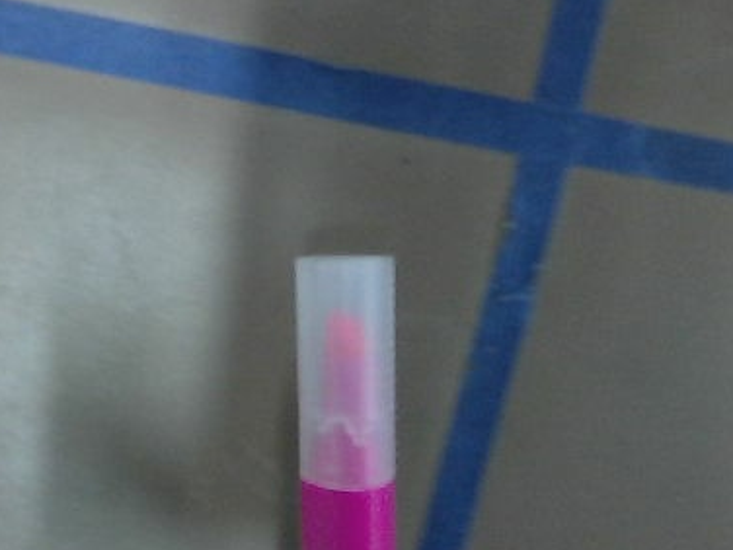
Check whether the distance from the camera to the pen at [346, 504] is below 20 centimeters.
Yes
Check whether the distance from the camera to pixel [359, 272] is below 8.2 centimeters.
No
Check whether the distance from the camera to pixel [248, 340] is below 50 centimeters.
Yes
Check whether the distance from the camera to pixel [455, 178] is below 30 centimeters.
Yes
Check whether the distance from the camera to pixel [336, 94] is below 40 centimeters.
Yes
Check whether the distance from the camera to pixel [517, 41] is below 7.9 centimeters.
No
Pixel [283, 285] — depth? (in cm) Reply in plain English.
18.4 centimeters or so.
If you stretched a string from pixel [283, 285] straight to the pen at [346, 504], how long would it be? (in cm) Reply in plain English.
I get 5.6 centimeters.
